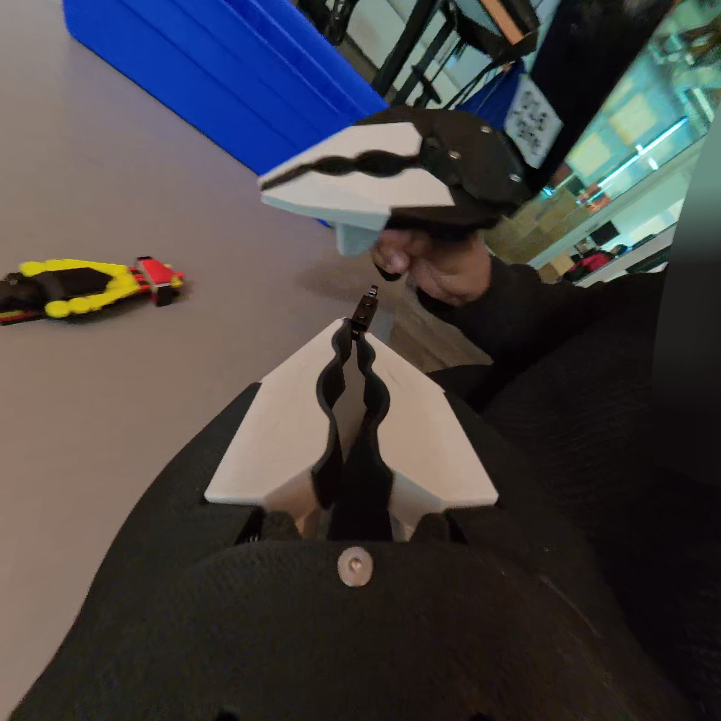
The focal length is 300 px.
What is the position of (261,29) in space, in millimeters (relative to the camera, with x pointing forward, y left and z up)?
(372, 122, 407)

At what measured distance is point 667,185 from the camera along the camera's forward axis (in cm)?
311.8

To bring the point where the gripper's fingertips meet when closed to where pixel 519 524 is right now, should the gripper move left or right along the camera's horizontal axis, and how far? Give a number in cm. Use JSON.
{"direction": "right", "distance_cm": 3.2}

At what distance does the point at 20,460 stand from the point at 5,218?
13.4 centimetres

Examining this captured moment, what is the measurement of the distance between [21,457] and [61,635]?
6.9 centimetres

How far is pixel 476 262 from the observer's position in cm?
24.2

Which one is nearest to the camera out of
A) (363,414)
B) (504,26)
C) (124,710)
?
(124,710)

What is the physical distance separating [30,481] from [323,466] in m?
0.137

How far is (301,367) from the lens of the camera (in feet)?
0.341

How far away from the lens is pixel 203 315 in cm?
20.7

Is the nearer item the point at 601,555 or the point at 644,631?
the point at 644,631

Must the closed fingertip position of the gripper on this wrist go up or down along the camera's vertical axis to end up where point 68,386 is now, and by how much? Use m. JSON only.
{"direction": "down", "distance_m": 0.027}

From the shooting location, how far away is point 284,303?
0.259 meters

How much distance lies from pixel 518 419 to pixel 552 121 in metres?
0.183

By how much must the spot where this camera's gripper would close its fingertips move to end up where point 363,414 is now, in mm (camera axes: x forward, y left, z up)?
(99, -3, -60)

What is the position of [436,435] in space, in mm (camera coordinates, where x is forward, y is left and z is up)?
(79, -20, -20)

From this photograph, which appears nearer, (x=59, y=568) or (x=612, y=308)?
(x=59, y=568)

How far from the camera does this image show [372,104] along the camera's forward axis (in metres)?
0.417

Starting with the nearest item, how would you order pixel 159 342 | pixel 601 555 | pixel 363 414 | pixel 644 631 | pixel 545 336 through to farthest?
pixel 644 631 → pixel 601 555 → pixel 159 342 → pixel 363 414 → pixel 545 336

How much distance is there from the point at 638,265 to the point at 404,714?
1.378 meters

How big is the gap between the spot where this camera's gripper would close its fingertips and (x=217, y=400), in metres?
0.101

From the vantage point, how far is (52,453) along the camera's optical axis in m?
0.130

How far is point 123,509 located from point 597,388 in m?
0.273

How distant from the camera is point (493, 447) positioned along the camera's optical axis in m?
0.076

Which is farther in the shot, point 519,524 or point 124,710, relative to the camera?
point 519,524

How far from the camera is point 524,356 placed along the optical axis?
1.038ft

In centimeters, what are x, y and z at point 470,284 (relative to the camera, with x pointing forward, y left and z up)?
(25.7, -9.3, 6.5)
